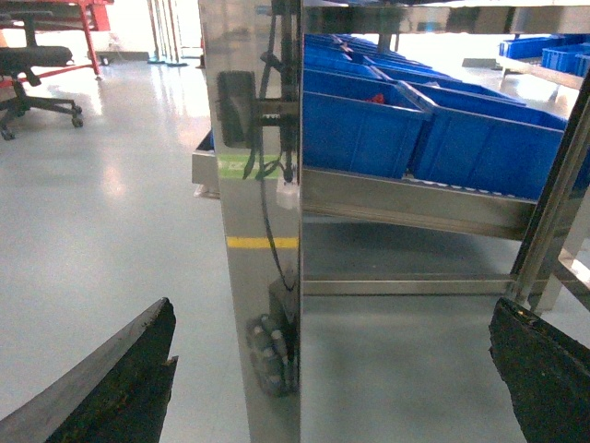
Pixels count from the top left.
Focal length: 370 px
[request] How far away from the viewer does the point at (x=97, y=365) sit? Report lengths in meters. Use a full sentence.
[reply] The camera sees the point at (x=97, y=365) at a depth of 0.072 meters.
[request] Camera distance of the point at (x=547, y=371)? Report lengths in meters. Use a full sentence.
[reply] The estimated depth of the point at (x=547, y=371) from the camera is 0.079 meters.
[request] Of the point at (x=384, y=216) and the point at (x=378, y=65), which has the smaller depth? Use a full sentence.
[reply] Comparing the point at (x=384, y=216) and the point at (x=378, y=65), the smaller distance from the camera belongs to the point at (x=384, y=216).
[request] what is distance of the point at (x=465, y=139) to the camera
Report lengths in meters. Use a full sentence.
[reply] The point at (x=465, y=139) is at a depth of 0.832 meters.
